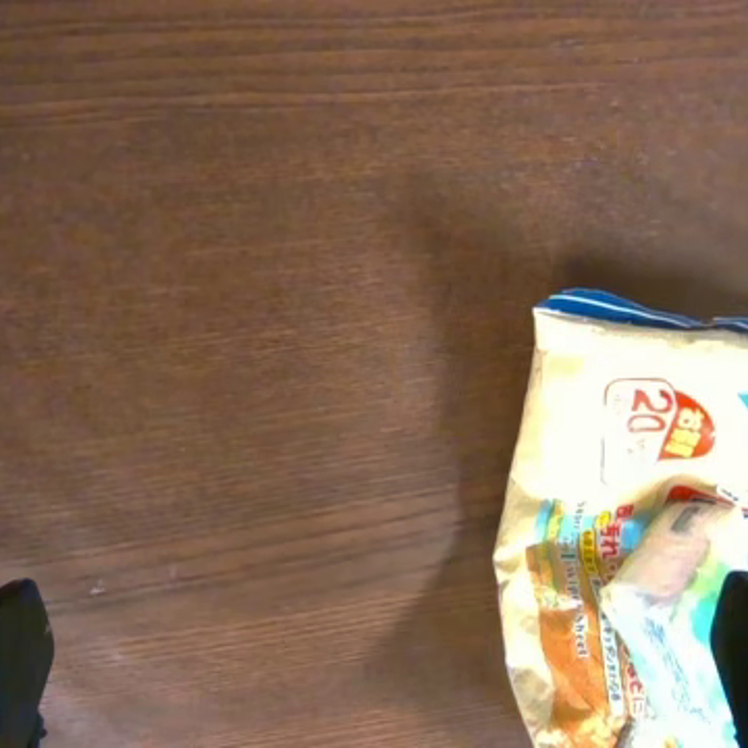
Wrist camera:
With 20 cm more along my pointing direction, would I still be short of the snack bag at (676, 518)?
No.
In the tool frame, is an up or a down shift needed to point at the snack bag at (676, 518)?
Down.
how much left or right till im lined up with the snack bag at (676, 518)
9.3 cm right.
